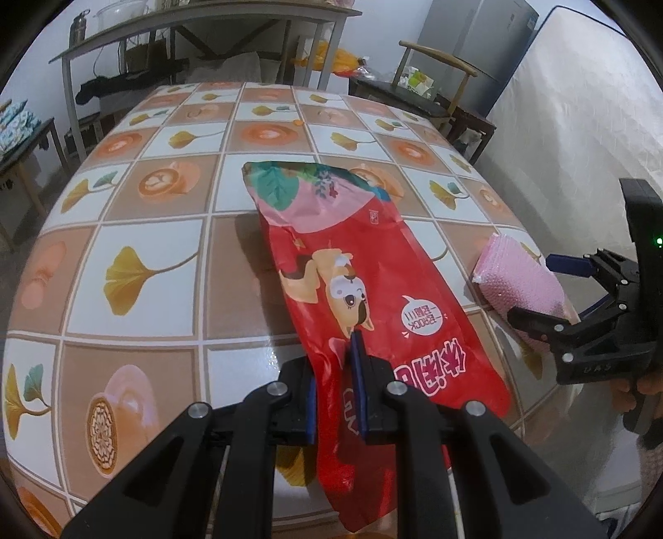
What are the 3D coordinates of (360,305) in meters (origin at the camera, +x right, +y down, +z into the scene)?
(0.016, 0.015, 0.140)

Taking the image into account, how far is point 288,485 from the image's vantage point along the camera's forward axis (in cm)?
8.7

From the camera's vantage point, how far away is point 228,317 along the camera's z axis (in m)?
0.129

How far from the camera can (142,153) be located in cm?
19.5

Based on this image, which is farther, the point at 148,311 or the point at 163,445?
the point at 148,311

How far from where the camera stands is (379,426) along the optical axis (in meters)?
0.065

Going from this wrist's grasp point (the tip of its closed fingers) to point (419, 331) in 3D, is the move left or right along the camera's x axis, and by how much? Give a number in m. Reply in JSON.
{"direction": "right", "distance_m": 0.052}

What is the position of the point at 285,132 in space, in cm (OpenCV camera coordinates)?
(-5.6, -17.8, 26.8)

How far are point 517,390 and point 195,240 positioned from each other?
254 mm

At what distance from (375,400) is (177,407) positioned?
0.307ft

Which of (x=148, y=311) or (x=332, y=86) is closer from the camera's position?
(x=148, y=311)

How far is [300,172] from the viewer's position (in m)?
0.151

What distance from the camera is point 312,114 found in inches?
12.72

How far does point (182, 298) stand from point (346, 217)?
0.112 m

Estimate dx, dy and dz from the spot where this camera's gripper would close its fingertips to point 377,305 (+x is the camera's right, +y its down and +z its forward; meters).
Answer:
(0.027, -0.020, 0.014)

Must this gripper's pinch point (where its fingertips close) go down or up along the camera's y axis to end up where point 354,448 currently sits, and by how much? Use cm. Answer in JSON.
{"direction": "down", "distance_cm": 4.0}

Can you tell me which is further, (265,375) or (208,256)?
(208,256)

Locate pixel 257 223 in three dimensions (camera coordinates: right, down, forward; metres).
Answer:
(-0.052, -0.039, 0.173)

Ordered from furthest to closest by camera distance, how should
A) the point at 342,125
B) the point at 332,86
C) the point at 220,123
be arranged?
the point at 332,86
the point at 342,125
the point at 220,123

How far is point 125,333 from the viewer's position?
104 millimetres

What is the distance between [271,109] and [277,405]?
385 mm

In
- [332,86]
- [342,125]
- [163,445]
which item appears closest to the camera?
[163,445]

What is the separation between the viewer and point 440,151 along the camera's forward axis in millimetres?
346

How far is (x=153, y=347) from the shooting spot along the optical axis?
107mm

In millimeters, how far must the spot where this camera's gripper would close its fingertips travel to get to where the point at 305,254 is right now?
49

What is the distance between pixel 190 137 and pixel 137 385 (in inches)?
10.35
